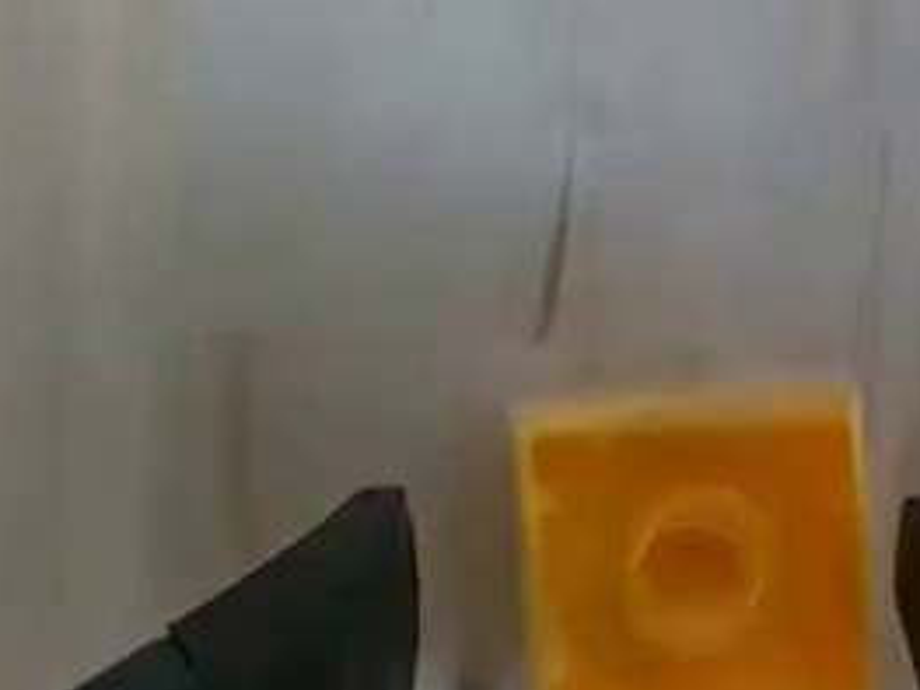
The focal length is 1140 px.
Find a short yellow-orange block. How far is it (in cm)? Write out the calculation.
Location: (694, 513)
Edges: (528, 584), (866, 560)
Size in pixels = √((866 - 528)² + (584 - 560)²) = 339 px
Actual size ≈ 3.2 cm
Depth = focal length · actual size / size in pixels = 1140 · 3.2 / 339 = 10.8 cm
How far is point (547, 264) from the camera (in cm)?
12.5
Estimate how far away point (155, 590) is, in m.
0.12
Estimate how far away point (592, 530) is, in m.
0.10
